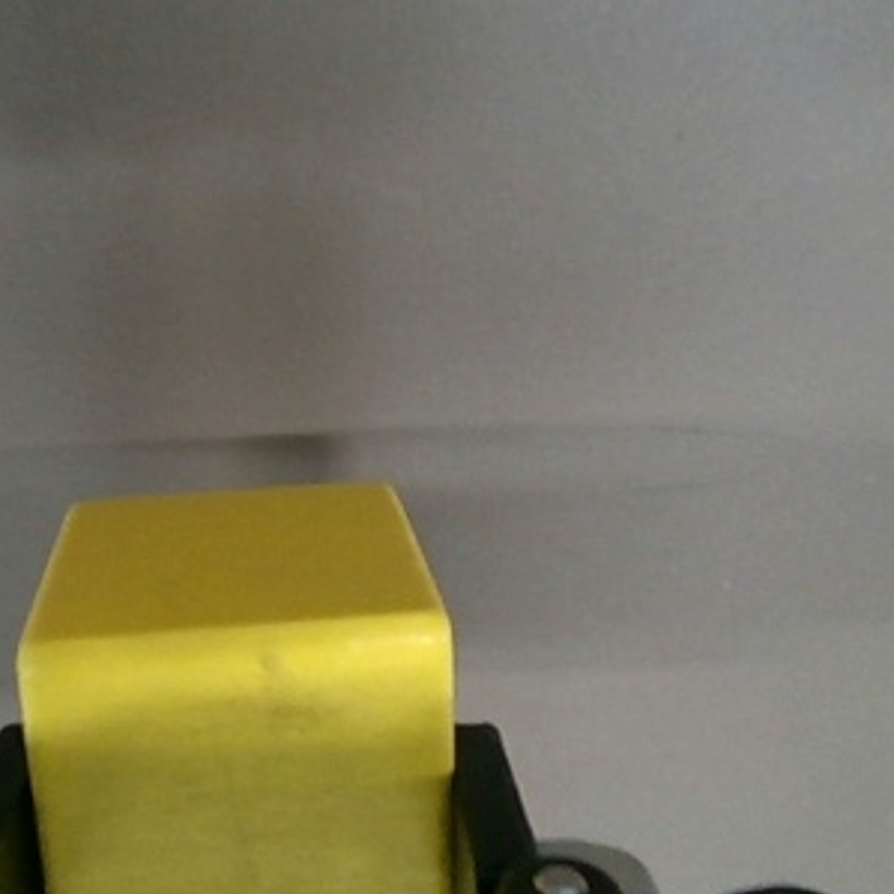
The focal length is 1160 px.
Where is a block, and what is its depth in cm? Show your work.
Position in the image: (237, 653)
Edges: (31, 758), (454, 723)
Apparent size = √((454 − 31)² + (758 − 723)²) = 424 px
Physical size ≈ 4.8 cm
Depth = focal length × physical size ÷ apparent size = 1160 × 4.8 ÷ 424 = 13.1 cm
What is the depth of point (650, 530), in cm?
20.1
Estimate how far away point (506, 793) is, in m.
0.136
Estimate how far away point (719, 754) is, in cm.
21.9
